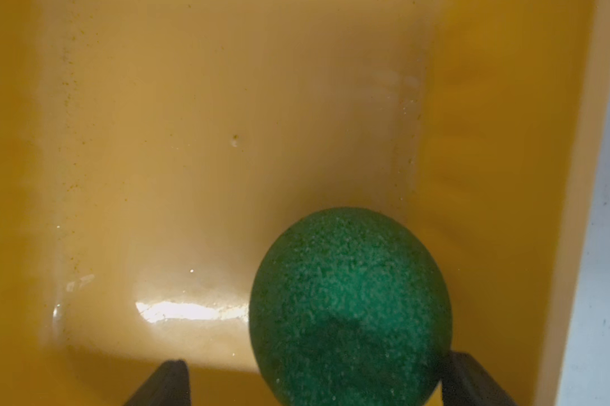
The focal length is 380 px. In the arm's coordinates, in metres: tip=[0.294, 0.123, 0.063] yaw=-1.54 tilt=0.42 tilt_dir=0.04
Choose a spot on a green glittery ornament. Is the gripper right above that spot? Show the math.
Green glittery ornament: pixel (348, 302)
Spot straight below the gripper: (297, 377)
Error right in the picture: about 0.011 m
Error up in the picture: about 0.022 m
Picture right, in the arm's axes = (cos(yaw), sin(yaw)) = (cos(-1.54), sin(-1.54)) = (0.031, -1.000)
Picture up, in the arm's axes = (-sin(yaw), cos(yaw)) = (1.000, 0.031)
Move = error right * picture right + error up * picture up = 0.011 * (0.031, -1.000) + 0.022 * (1.000, 0.031) = (0.022, -0.010) m
New position = tip + move = (0.294, 0.123) + (0.022, -0.010) = (0.316, 0.113) m
Length of the move = sqrt(0.022^2 + (-0.010)^2) = 0.024 m
Lined up (within 0.02 m)? 0.024 >= 0.02, so no
